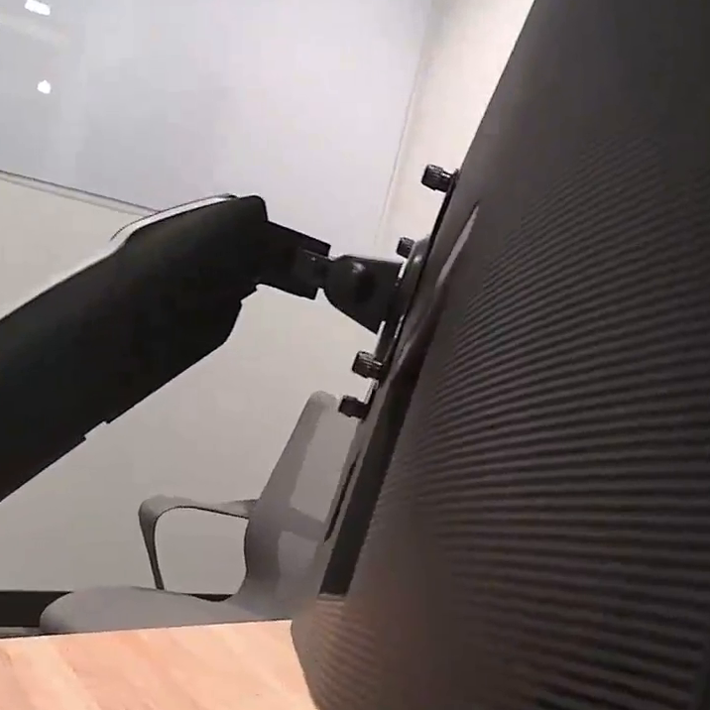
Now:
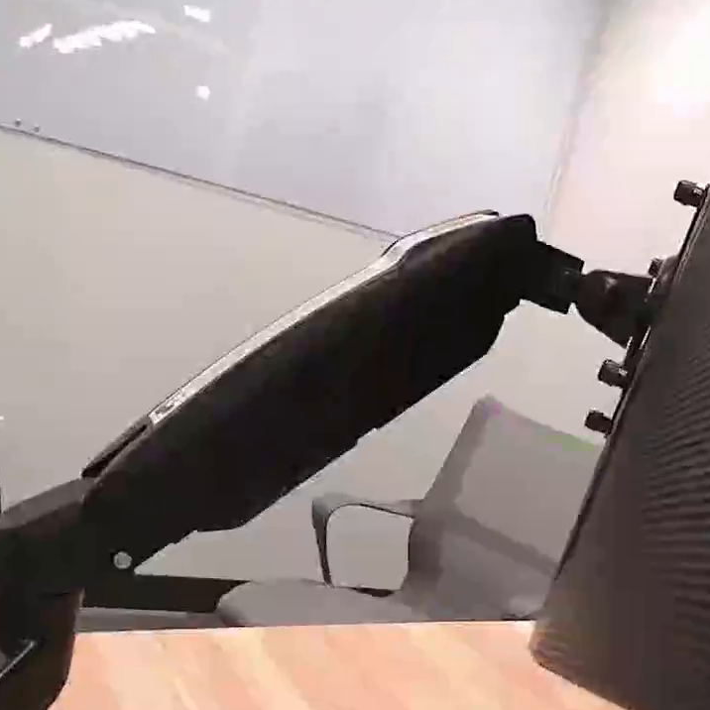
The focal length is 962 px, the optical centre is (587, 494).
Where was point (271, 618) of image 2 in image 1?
[80, 626]
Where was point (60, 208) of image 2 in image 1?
out of view
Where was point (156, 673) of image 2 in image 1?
out of view
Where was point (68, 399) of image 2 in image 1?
out of view
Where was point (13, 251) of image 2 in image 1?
out of view
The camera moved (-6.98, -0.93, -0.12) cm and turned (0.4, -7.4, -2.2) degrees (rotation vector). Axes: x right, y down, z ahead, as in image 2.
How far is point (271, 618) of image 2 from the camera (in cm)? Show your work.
Match in image 1: (80, 626)
Lens distortion: too large to triangulate
Estimated depth ≈ 152.6 cm
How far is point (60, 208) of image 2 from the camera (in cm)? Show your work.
Match in image 1: out of view, so can't triangulate
Estimated depth ≈ 222.9 cm
